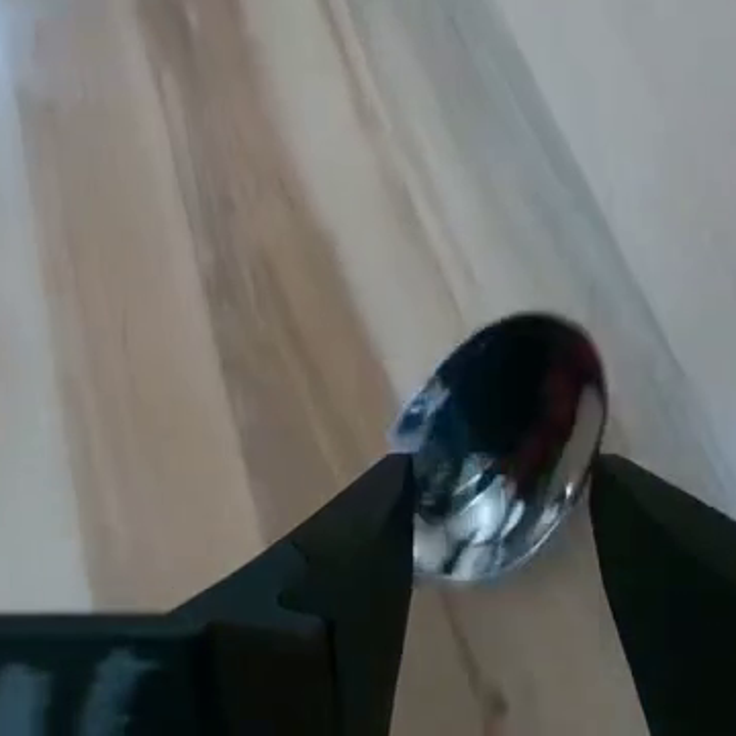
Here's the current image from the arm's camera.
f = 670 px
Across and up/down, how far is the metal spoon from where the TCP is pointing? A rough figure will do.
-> 3 mm left; 13 mm up.
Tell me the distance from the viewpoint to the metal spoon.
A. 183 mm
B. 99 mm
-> B
